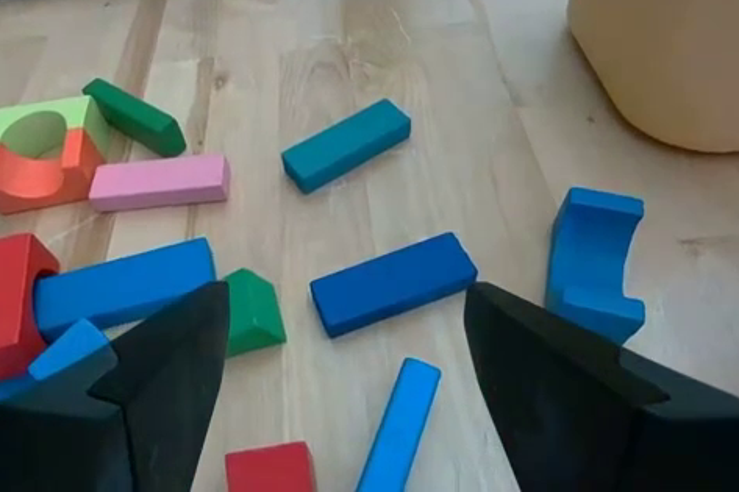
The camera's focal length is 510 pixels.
The blue bar at (392, 281) — real length?
0.072 m end to end.

To grasp the blue bar at (392, 281), what opening width is needed?
0.027 m, roughly.

Depth to the table at (313, 63), please.
The depth is 0.345 m.

how far away is the blue bar at (392, 281) from the camera in this shot
It's 0.226 m away.

